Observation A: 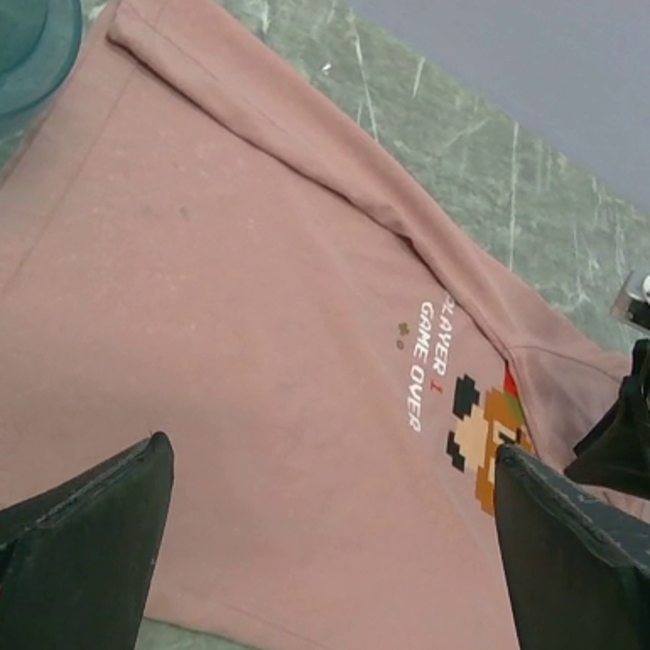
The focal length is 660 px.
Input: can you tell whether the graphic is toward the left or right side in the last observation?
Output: right
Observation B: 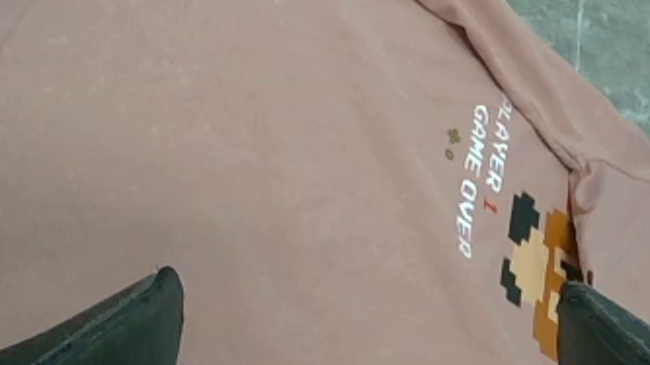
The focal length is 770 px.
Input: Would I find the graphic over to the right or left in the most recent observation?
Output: right
